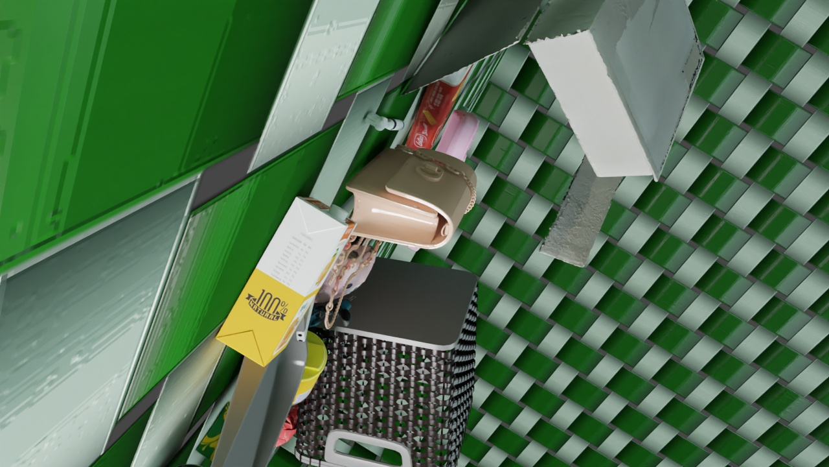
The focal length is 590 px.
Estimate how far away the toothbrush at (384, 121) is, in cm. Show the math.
Edges: (364, 118), (402, 128)
Physical span across the view ~ 3.8 cm
Apparent span = sqrt((402 - 364)**2 + (128 - 118)**2) = 39 px
Depth = focal length * physical span / apparent span = 590 * 3.8 / 39 = 57.5 cm
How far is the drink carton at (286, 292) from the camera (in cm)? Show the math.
Edges: (332, 205), (245, 357)
Physical span across the view ~ 13.0 cm
Apparent span = sqrt((332 - 245)**2 + (357 - 205)**2) = 175 px
Depth = focal length * physical span / apparent span = 590 * 13.0 / 175 = 43.8 cm
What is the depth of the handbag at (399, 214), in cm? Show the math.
Edges: (467, 165), (327, 328)
Physical span across the view ~ 23.9 cm
Apparent span = sqrt((467 - 327)**2 + (328 - 165)**2) = 215 px
Depth = focal length * physical span / apparent span = 590 * 23.9 / 215 = 65.6 cm
